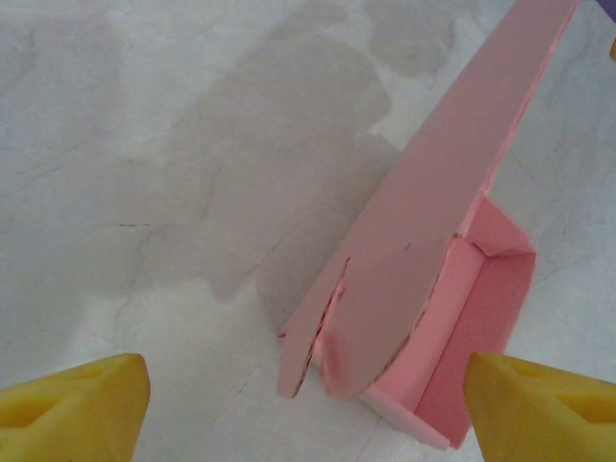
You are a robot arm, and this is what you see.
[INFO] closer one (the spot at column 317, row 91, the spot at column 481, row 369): the spot at column 481, row 369
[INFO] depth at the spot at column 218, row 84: 27 centimeters
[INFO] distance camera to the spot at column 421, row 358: 25 centimeters
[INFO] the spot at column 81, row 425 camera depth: 7 centimeters
